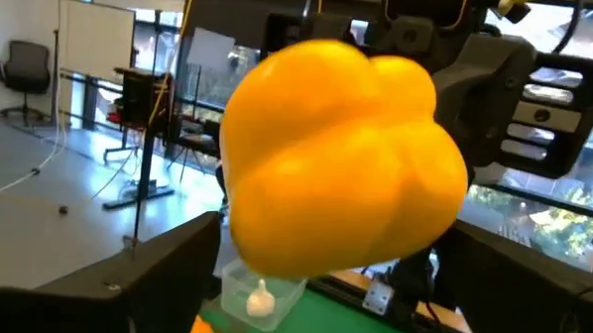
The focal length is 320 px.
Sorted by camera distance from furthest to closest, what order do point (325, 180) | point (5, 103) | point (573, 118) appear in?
point (5, 103)
point (573, 118)
point (325, 180)

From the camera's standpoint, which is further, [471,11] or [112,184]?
[112,184]

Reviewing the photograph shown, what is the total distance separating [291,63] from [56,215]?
2.931 meters

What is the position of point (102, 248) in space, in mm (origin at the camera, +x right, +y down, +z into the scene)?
(-1299, 549, 2145)

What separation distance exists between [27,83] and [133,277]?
4886 millimetres

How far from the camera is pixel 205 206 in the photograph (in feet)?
10.474

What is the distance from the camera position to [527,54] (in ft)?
0.508

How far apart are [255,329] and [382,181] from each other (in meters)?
0.632

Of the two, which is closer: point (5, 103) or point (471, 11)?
point (471, 11)

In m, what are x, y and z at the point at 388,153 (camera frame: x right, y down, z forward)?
(0.023, -0.003, 0.080)

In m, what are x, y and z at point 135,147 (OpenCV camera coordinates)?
(-1.853, -0.222, 3.707)

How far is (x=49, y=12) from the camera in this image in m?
3.658

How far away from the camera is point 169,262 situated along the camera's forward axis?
0.227ft

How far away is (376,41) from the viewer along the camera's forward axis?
182 millimetres

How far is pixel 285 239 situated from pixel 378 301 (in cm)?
75.0

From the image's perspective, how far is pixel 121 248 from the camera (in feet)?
7.213

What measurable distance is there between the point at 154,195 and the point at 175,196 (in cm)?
19.6

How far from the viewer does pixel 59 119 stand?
3.779 metres

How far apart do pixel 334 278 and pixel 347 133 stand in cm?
81.5

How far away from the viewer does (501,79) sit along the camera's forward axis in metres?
0.163

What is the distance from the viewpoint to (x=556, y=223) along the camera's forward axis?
2325 millimetres

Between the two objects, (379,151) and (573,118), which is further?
(573,118)

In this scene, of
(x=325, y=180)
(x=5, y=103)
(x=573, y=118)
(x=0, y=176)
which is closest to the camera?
(x=325, y=180)
